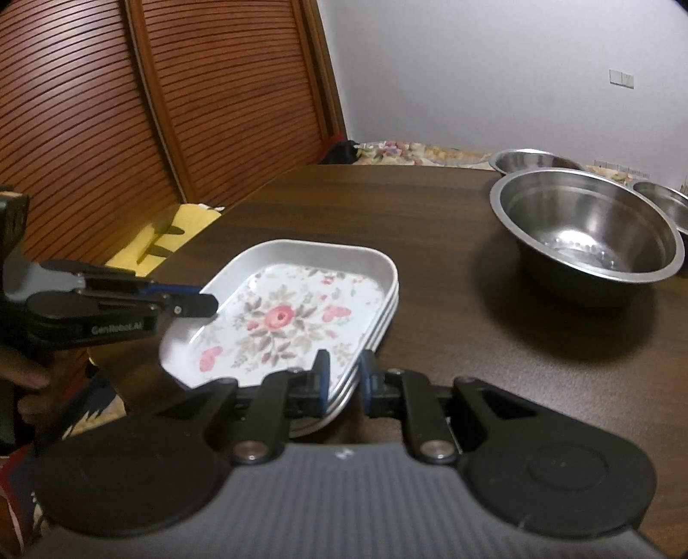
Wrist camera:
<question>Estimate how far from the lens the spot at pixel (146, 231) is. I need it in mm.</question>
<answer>roughly 643 millimetres</answer>
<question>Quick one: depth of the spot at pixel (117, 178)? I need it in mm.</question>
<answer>roughly 618 millimetres</answer>
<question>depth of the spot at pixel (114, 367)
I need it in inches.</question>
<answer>roughly 8.9 inches</answer>
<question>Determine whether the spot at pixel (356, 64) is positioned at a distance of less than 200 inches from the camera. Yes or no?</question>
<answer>yes</answer>
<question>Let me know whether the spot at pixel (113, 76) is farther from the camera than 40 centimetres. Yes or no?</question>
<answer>yes</answer>
